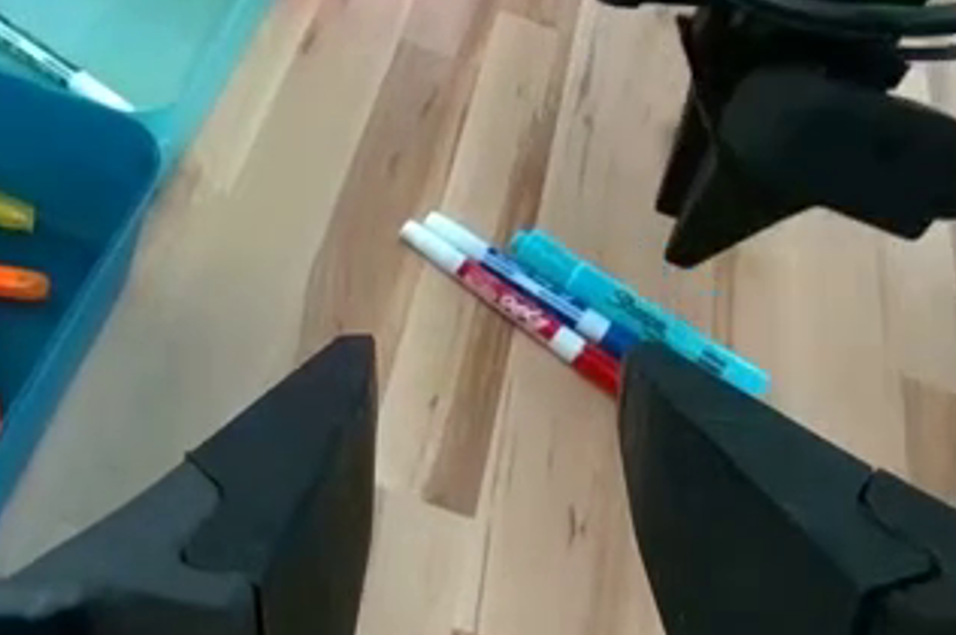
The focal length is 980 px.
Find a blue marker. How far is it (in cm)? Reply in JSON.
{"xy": [546, 258], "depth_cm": 41.9}
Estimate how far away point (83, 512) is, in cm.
32.4
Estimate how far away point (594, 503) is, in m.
0.373
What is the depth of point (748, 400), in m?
0.090
